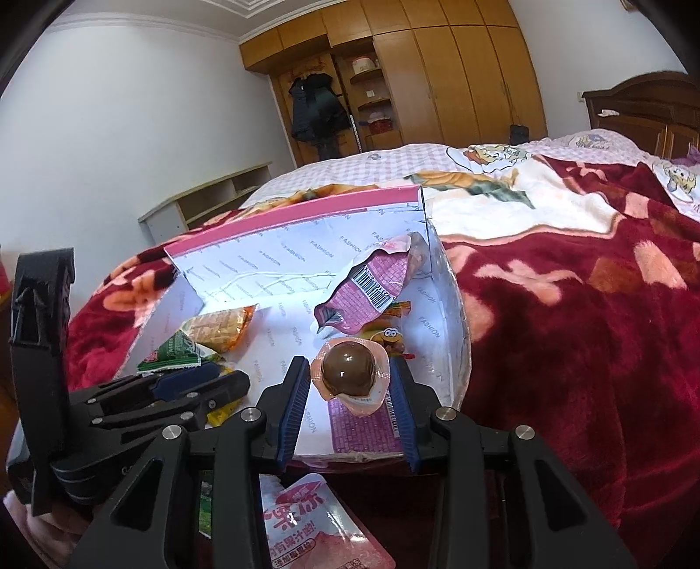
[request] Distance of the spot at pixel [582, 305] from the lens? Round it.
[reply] around 13 centimetres
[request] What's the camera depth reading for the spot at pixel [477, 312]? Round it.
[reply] around 17 centimetres
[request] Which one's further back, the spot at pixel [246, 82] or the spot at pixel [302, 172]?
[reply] the spot at pixel [246, 82]
